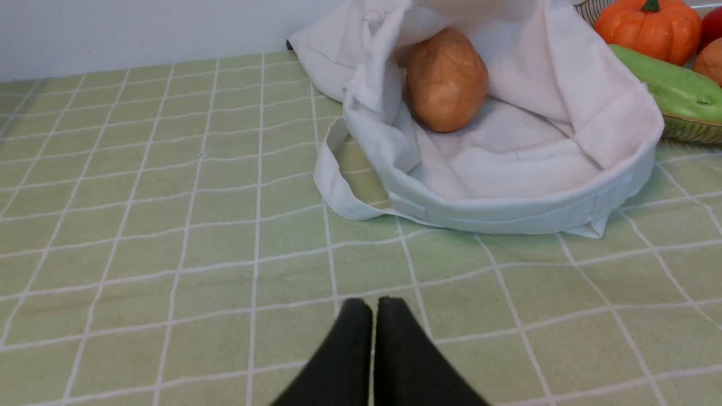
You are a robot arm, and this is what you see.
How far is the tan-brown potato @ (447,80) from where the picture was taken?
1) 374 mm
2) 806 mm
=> 1
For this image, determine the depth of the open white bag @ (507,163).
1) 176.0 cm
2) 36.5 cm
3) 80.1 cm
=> 2
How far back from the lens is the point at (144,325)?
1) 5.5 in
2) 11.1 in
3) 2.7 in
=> 2
